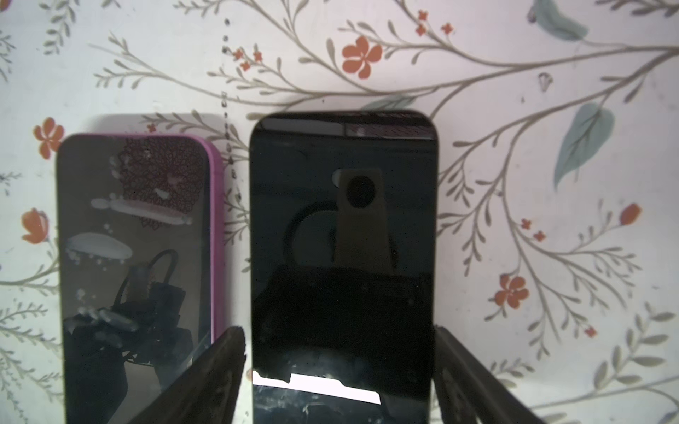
The camera depth at the spot at pixel (134, 98) is 4.2 inches.
The straight-line distance between the spot at pixel (413, 218) and the spot at pixel (214, 99) is 3.7 inches.
The spot at pixel (469, 178) sits 3.7 inches from the camera.
The spot at pixel (413, 218) appears at a camera distance of 3.5 inches.
The range from the camera to the spot at pixel (528, 155) is 3.6 inches.
The straight-line distance between the spot at pixel (469, 178) and the spot at pixel (528, 155) is 0.9 inches.
Along the camera's viewing axis, the spot at pixel (326, 216) is 3.6 inches out.
